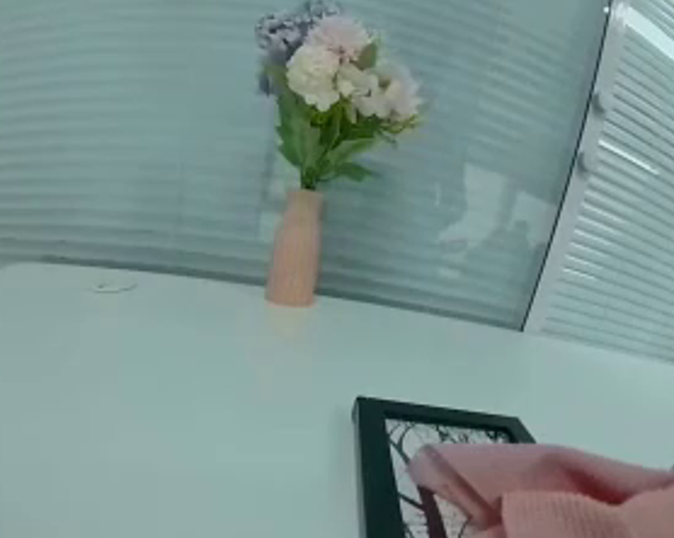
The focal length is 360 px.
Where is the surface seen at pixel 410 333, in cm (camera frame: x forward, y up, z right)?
(39.4, -6.9, 8.1)

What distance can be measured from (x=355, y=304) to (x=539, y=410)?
0.271 meters

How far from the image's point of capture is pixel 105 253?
51.1 cm

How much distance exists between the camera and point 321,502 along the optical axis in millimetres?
134

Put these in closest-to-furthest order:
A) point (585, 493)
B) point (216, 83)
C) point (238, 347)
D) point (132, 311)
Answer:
point (585, 493), point (238, 347), point (132, 311), point (216, 83)

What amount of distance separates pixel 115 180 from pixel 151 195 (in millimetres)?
59

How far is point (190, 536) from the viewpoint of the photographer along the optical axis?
0.107 metres

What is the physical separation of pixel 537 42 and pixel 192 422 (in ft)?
2.002

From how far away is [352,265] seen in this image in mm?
520

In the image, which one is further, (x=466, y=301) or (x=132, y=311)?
(x=466, y=301)

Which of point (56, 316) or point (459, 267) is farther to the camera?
point (459, 267)

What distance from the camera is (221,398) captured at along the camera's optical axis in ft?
0.678

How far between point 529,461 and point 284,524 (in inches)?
3.89

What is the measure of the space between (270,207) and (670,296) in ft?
2.337

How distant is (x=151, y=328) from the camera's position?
29.5 cm

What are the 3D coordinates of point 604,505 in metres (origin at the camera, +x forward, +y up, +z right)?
(0.089, -0.079, 0.094)

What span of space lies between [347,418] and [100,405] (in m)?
0.142

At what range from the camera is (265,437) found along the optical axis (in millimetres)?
175

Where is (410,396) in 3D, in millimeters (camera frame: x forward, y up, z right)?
(243, -89, 52)

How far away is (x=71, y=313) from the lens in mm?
301

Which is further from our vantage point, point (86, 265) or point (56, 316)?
point (86, 265)

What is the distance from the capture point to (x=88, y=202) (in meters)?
0.498

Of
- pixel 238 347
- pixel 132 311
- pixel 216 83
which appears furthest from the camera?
pixel 216 83
